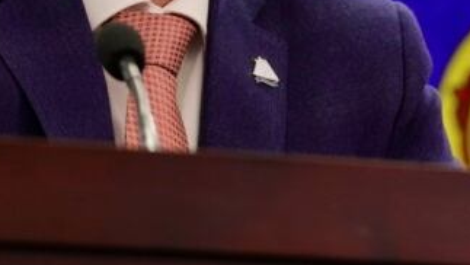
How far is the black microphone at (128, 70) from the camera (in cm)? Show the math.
Edges: (111, 20), (154, 152)
Real size across the view ≈ 13.8 cm
Apparent size = √((154 - 111)² + (152 - 20)²) = 139 px
Focal length ≈ 3630 px
Distance from the camera = focal length · real size / apparent size = 3630 · 13.8 / 139 = 360.4 cm
